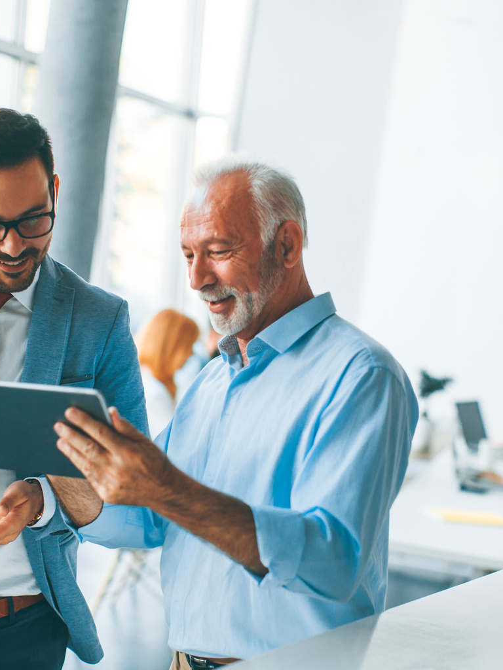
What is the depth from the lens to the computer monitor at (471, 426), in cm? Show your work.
Opposite edges: (463, 401), (475, 452)
Real size across the line of sight: about 33.0 cm
Size in pixels = sqrt((475 - 463)^2 + (452 - 401)^2) = 52 px
Focal length: about 750 px
Depth = focal length * real size / size in pixels = 750 * 33.0 / 52 = 476.0 cm
